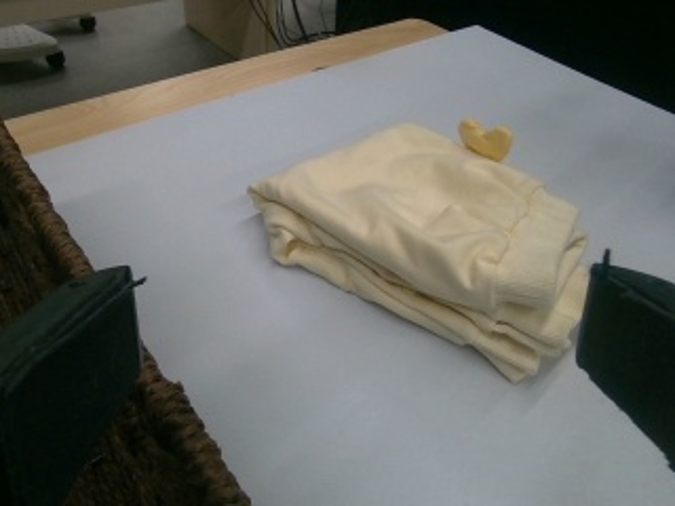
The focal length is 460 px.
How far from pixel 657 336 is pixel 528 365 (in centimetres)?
19.2

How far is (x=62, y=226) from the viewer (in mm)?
147

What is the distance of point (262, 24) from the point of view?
5.452 feet

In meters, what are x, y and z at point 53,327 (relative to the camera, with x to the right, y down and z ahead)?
(-0.041, 0.011, 0.064)

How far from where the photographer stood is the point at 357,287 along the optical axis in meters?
0.28

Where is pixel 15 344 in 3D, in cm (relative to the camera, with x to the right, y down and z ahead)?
(-4.3, 1.2, 5.9)

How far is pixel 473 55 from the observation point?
56.8 cm

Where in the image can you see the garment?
(422, 222)

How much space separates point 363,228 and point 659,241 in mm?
251

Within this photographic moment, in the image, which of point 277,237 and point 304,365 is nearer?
point 304,365

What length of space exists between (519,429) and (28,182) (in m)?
0.25

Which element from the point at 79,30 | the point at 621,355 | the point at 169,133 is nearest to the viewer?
the point at 621,355

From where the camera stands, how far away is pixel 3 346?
5.9cm

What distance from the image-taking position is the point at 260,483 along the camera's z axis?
0.665 feet

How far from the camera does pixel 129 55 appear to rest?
1.75 m

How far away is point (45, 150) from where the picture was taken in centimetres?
36.8

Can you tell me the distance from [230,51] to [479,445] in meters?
1.95

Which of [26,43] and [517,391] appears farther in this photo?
[26,43]
